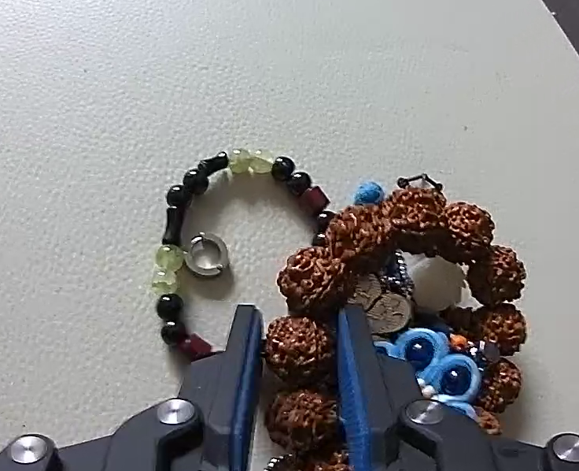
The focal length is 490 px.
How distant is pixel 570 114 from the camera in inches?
7.78

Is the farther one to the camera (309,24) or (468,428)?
(309,24)

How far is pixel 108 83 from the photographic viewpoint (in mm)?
153

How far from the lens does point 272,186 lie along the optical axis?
0.506ft

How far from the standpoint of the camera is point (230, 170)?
0.152 meters

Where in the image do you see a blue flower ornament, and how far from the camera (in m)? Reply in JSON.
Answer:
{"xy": [438, 360], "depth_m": 0.120}

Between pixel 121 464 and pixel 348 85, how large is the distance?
14.9 centimetres

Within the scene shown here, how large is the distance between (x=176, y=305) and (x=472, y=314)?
0.286 feet

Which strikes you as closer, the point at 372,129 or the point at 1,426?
the point at 1,426

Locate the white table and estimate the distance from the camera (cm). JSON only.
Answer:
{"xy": [135, 57], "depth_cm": 15.9}

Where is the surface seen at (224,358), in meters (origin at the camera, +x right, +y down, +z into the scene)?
(-0.014, 0.026, 0.101)

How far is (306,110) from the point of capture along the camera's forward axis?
0.546 feet

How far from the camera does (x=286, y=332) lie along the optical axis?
0.118 metres

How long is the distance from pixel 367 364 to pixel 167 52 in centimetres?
12.8

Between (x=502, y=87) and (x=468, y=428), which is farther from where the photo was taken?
(x=502, y=87)

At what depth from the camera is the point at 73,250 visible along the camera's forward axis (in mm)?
132

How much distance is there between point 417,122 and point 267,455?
12.7cm

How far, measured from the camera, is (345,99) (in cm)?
17.2

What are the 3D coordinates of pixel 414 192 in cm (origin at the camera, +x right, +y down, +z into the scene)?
(3.5, -1.2, 13.1)

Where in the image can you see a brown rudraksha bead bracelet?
(403, 261)
